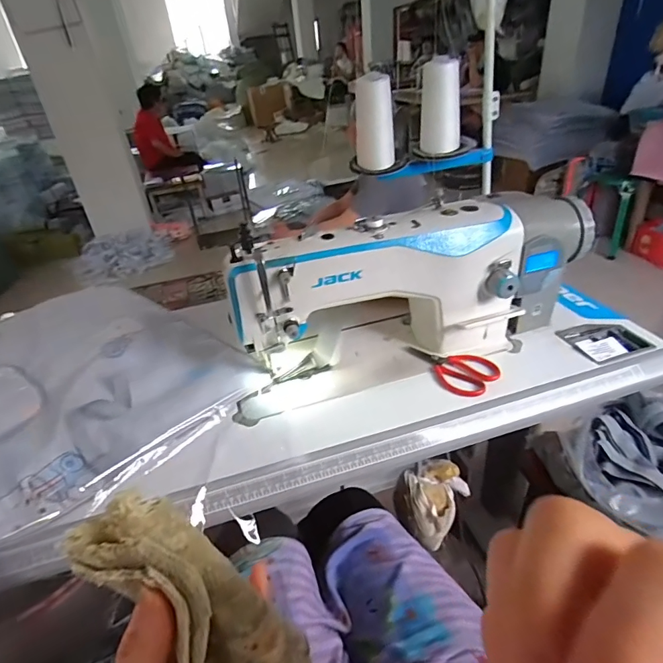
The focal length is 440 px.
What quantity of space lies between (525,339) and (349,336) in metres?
0.306

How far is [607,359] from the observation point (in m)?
0.679

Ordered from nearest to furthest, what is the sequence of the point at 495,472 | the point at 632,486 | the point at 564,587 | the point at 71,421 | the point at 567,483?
the point at 564,587
the point at 71,421
the point at 632,486
the point at 567,483
the point at 495,472

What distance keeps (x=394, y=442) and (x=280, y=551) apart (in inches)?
8.40

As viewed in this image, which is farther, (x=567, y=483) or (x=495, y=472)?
(x=495, y=472)

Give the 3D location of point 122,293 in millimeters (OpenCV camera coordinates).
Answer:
(-496, -90, 1032)

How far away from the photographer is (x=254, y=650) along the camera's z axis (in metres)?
0.226

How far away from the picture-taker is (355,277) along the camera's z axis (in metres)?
0.628

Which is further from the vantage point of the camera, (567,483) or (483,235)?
(567,483)

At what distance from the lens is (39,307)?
1.002 meters

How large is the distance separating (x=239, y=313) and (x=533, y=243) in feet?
1.497

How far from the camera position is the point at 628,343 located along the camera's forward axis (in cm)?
72.9

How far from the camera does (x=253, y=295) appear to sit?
0.597m

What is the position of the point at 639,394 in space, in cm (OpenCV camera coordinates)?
(58.2, 12.0, 82.3)

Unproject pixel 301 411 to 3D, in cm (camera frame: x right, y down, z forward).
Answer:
(-4.6, 12.3, 66.9)

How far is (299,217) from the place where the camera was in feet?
9.463

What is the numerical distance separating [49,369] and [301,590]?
0.567 m

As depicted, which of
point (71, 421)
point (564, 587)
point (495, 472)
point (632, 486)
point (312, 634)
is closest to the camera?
point (564, 587)

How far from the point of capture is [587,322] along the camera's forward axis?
78.9cm

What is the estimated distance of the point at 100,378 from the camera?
72.8 cm

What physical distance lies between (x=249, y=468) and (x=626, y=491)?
62.8 cm

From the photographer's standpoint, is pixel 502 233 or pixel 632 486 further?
pixel 632 486

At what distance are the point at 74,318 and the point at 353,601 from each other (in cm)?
78.6
